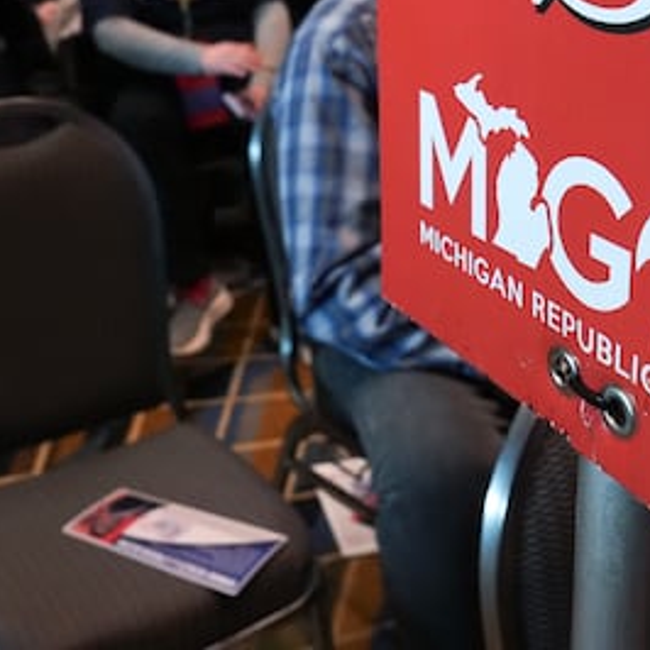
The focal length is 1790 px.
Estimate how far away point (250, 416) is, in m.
2.907
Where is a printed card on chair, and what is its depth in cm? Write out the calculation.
Location: (177, 538)
Opposite edges: (72, 519), (267, 560)
Size in the image = √((267 - 72)² + (560 - 519)²) = 199 px
True size ≈ 22.4 cm
Depth = focal length · true size / size in the image = 1790 · 22.4 / 199 = 201.5 cm
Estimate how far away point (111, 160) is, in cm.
219.4
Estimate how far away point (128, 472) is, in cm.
212.2
